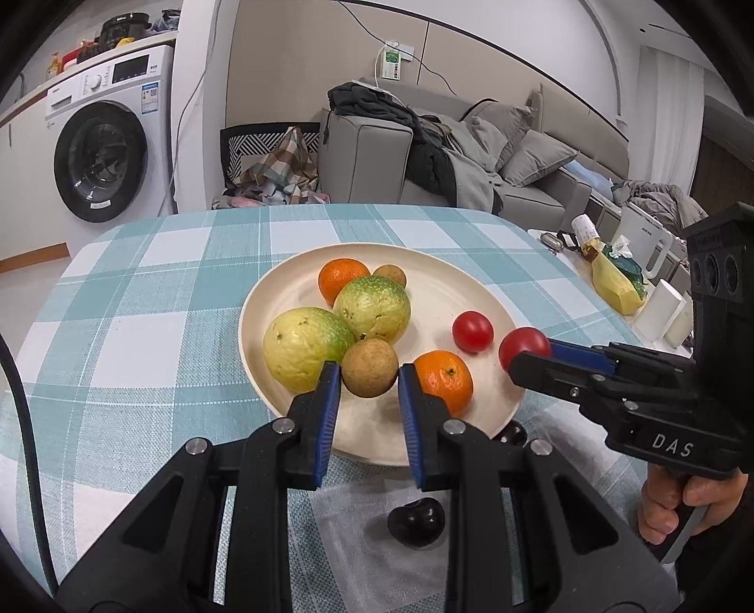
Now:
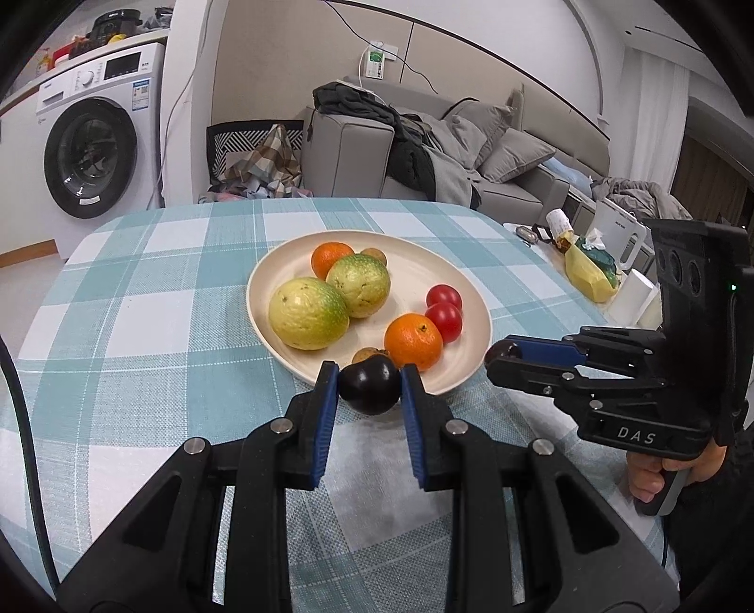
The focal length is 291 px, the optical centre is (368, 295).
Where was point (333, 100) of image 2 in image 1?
[349, 101]
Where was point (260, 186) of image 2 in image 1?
[276, 190]
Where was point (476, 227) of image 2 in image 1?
[502, 235]
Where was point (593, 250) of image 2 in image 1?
[620, 259]
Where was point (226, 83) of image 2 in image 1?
[239, 86]
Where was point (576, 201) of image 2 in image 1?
[598, 205]
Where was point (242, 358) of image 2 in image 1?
[235, 398]
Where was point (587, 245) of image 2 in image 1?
[614, 254]
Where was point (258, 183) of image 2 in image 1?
[274, 186]
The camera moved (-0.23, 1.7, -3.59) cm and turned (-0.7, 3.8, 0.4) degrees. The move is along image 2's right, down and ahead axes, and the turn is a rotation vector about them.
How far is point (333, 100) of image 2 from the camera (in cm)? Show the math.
Match in image 1: (349, 101)
Lens distortion: too large to triangulate
Depth ≈ 85.0 cm
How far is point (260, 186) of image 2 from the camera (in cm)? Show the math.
Match in image 1: (276, 190)
Lens distortion: too large to triangulate
Depth ≈ 130.0 cm
